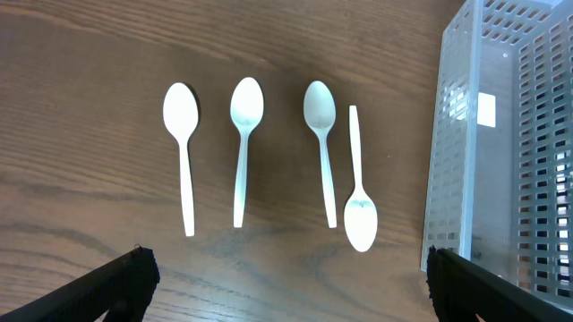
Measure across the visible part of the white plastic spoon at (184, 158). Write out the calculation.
True span ≈ 17.1 cm
Edge pixels: (177, 83), (192, 235)
Apparent span = √((192 − 177)² + (235 − 83)²) = 153 px
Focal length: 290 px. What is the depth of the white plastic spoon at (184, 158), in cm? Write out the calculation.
Depth = focal length × true span / apparent span = 290 × 17.1 / 153 = 32.4 cm
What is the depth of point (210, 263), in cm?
29.6
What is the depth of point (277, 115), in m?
0.34
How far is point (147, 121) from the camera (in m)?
0.33
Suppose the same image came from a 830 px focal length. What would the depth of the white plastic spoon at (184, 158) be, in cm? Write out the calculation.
Depth = focal length × true span / apparent span = 830 × 17.1 / 153 = 92.8 cm
